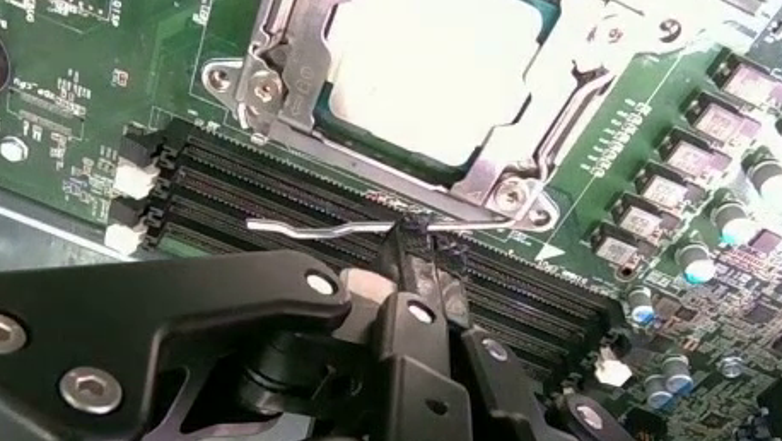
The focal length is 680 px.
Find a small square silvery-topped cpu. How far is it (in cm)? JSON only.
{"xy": [443, 50], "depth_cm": 15.6}
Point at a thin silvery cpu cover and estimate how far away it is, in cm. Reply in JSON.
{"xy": [588, 40], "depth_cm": 15.3}
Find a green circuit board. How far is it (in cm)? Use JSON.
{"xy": [43, 9], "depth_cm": 17.0}
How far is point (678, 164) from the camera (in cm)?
16.8
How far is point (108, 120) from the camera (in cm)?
18.8
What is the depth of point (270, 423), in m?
0.111
